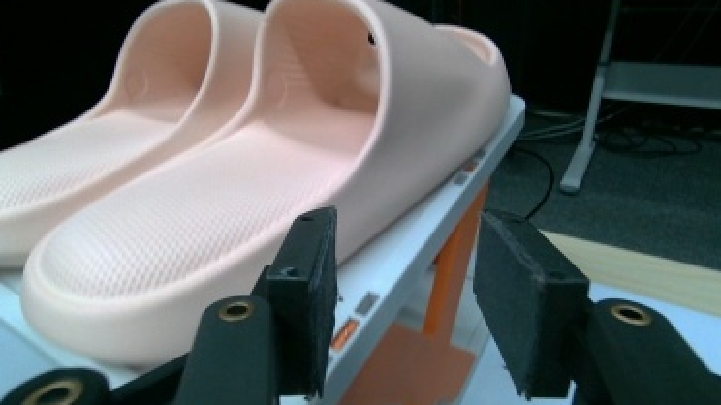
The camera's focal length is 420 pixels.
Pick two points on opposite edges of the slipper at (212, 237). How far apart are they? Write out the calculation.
True size ≈ 17.6 cm
Endpoints: (94, 356), (427, 23)
Size in pixels = √((427 − 94)² + (356 − 23)²) = 471 px
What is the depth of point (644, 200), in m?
1.53
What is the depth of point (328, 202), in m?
0.14
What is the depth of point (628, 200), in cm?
154.0
